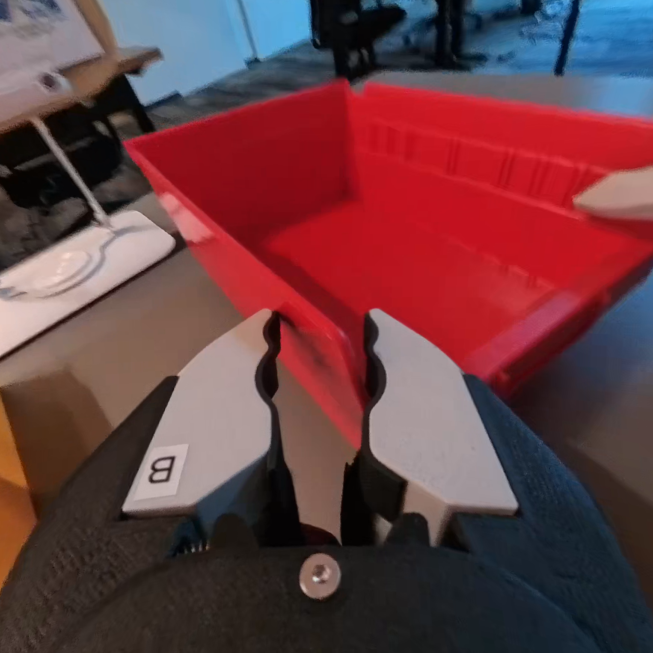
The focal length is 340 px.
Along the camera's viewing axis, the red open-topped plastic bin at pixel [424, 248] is 29.7 cm out.
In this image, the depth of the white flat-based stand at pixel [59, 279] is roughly 38.0 cm.
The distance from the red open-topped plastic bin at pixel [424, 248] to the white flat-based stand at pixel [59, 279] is 38.7 cm.
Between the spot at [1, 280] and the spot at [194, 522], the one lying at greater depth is the spot at [1, 280].
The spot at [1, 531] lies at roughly 16.9 cm from the camera.
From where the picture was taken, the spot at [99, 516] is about 5.9 cm away.
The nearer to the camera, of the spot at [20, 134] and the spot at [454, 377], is the spot at [454, 377].
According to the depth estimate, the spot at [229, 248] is 15.1 cm from the camera.
